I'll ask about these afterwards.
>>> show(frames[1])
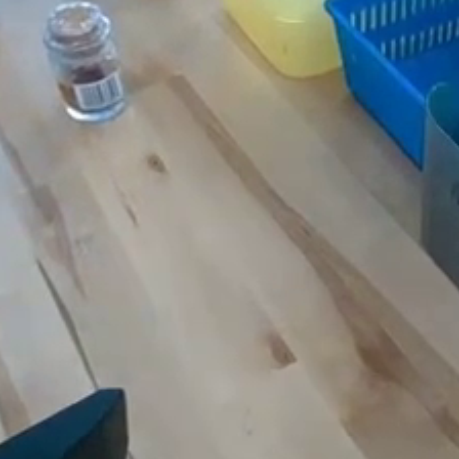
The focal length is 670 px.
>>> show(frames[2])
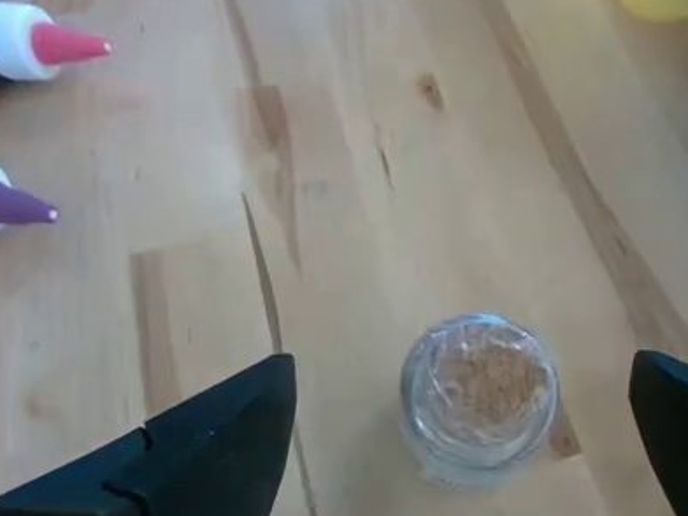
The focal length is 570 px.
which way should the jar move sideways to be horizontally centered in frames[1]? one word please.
Right.
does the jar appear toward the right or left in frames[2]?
Right.
